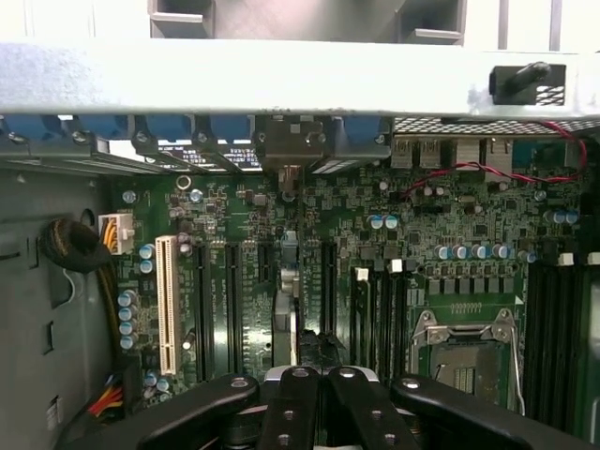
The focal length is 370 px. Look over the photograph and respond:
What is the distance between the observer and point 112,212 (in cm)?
23.1

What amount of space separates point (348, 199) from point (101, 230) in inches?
5.83

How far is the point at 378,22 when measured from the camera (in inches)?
9.83

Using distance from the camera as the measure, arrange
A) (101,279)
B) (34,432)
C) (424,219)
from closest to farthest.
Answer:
1. (34,432)
2. (101,279)
3. (424,219)

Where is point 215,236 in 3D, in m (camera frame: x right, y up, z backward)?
(-0.054, -0.005, -0.237)

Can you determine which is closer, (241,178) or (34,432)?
(34,432)

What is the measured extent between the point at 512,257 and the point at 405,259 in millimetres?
75

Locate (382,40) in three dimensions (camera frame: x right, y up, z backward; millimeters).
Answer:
(57, 129, -251)

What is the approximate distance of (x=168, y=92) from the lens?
84mm

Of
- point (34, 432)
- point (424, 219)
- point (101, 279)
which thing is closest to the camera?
point (34, 432)

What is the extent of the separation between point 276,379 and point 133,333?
6.47 inches

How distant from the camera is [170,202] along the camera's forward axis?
0.764 ft

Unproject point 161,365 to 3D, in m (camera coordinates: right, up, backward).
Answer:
(-0.085, -0.084, -0.227)

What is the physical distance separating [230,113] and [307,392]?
0.239 feet

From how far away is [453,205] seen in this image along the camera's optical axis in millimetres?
245

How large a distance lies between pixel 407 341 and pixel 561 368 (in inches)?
4.49

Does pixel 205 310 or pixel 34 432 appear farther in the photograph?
pixel 205 310

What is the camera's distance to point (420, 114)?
89 mm

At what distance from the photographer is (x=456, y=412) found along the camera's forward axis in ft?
0.286

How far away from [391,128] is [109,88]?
3.53 inches

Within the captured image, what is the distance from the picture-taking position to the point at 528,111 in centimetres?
9.2

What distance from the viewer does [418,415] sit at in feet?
0.308

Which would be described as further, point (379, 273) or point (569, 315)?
point (569, 315)
